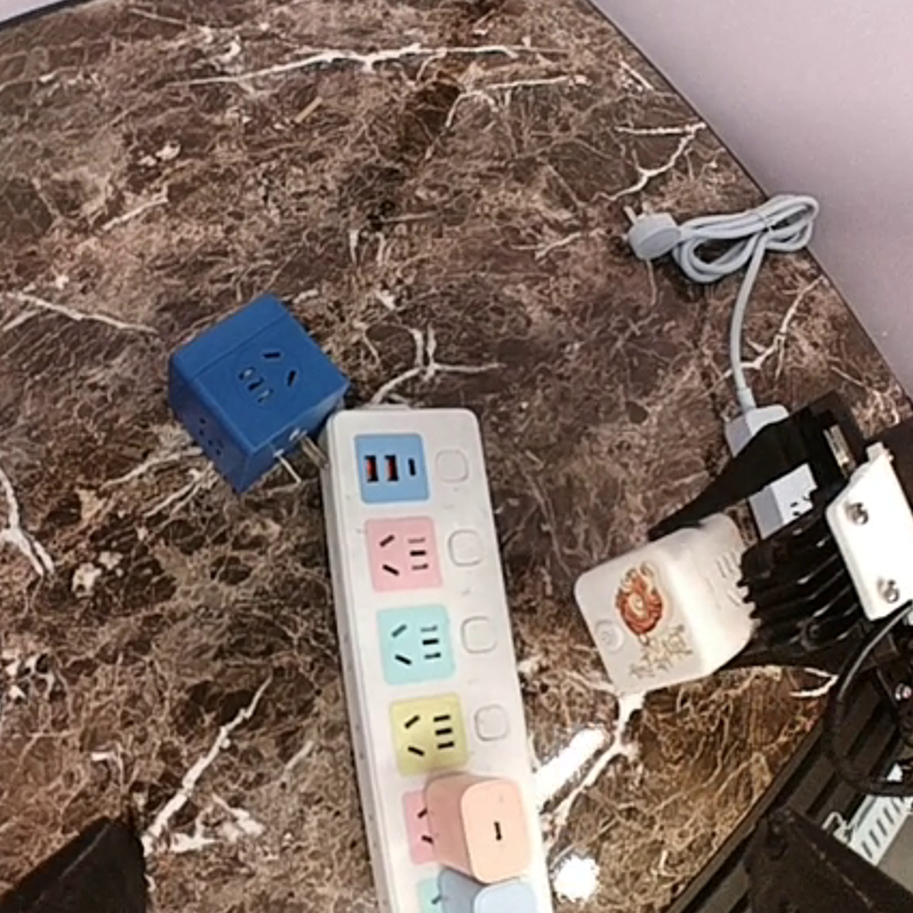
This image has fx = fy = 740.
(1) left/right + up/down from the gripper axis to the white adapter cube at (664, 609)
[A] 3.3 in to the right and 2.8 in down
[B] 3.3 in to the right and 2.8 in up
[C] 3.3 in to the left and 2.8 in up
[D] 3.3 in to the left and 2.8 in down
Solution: A
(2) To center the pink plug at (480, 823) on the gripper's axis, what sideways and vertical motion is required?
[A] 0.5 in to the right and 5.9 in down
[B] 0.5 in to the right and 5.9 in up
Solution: A
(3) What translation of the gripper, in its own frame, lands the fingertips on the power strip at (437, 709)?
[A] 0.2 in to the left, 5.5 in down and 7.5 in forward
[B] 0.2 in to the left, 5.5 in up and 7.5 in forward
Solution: A
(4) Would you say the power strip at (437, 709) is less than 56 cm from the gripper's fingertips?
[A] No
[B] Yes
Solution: B
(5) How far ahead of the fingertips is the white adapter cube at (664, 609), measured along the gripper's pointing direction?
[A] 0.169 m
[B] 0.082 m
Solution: A
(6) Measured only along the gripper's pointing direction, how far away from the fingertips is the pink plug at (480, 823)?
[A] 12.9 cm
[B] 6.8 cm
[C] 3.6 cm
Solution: A
